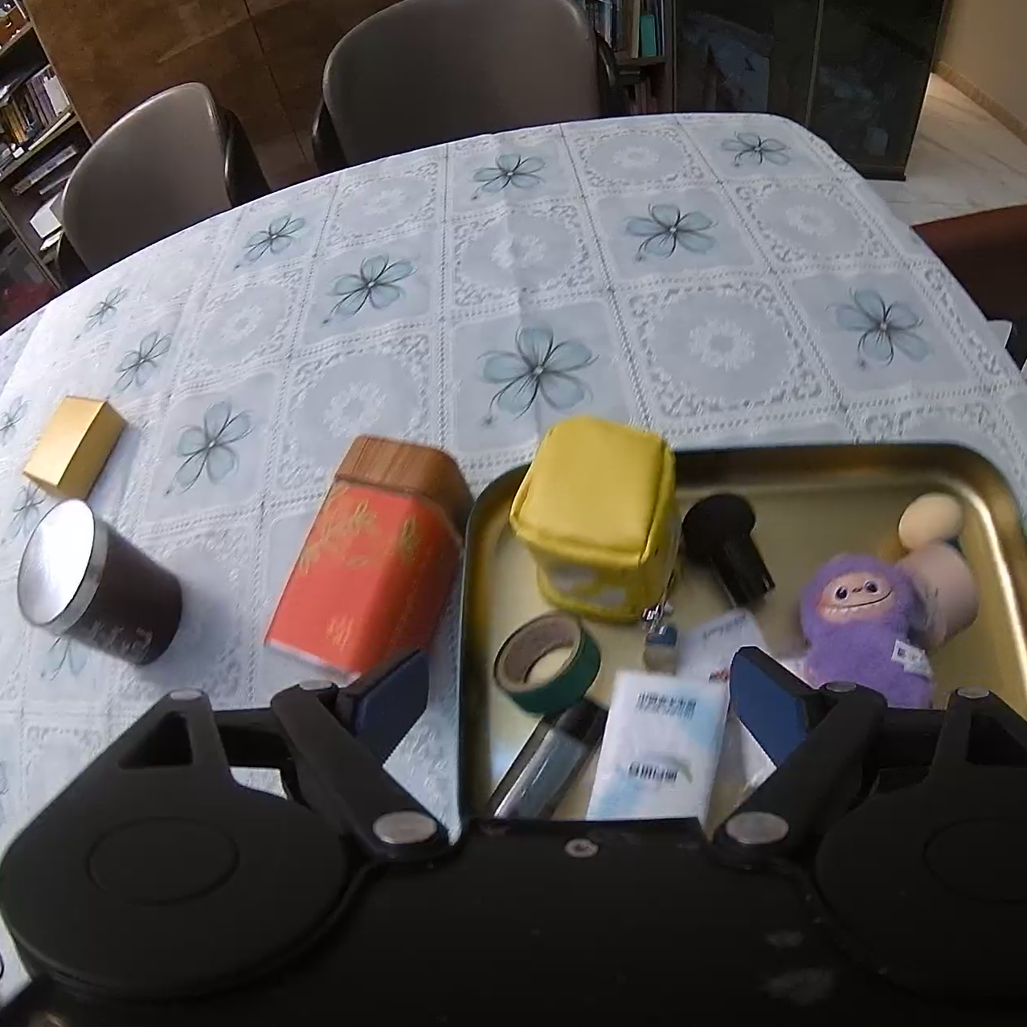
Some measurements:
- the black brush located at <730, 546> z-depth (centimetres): 28.8
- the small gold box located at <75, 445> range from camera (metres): 0.358
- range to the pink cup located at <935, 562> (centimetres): 25.6
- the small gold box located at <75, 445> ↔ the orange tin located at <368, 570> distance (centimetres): 34.7
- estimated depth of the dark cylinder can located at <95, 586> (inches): 9.6
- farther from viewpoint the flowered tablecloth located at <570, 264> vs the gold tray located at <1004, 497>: flowered tablecloth
